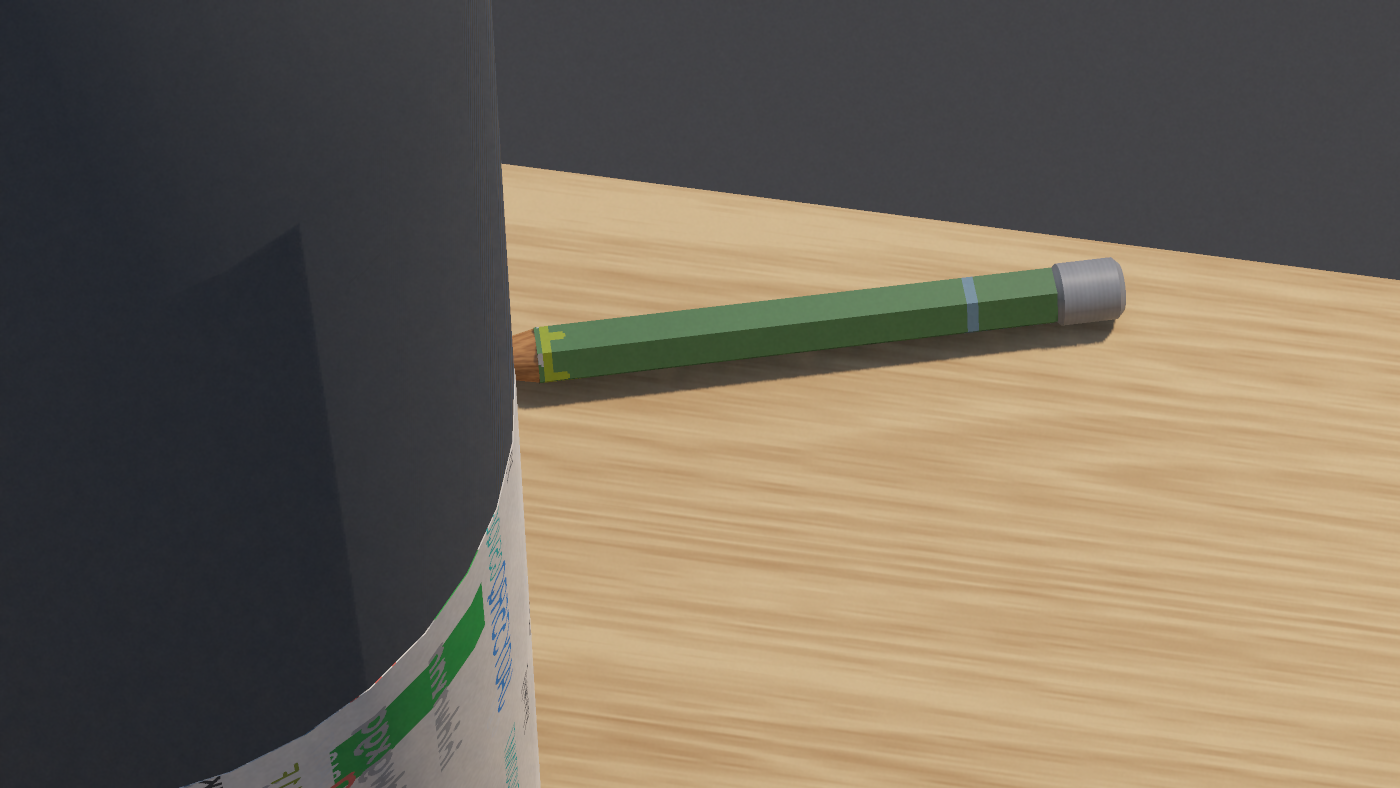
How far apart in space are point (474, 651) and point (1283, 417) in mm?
212

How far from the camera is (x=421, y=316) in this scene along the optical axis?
302 millimetres

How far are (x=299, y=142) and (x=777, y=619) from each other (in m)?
0.26

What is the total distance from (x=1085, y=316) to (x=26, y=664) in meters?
0.26

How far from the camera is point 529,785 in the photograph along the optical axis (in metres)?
0.41

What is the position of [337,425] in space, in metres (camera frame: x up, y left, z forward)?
(-0.003, 0.030, 0.299)

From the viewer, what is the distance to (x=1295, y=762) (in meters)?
0.51

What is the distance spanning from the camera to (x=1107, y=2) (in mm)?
1470

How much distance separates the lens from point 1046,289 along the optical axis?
1.768 ft

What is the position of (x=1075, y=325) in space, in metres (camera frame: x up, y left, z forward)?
(0.010, -0.057, 0.546)

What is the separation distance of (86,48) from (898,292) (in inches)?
11.43

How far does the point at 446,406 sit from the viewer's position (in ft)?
1.04

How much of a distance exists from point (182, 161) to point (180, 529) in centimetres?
4.2

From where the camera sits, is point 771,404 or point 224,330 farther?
point 771,404

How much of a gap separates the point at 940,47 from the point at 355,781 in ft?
3.70

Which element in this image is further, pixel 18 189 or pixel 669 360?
pixel 669 360

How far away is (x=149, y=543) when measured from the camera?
0.30 m

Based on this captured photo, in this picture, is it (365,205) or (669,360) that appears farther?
(669,360)

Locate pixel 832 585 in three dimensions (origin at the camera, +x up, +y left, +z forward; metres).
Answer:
(-0.028, -0.019, 0.522)

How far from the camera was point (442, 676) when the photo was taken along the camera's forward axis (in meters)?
0.35

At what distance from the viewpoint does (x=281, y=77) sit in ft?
0.88
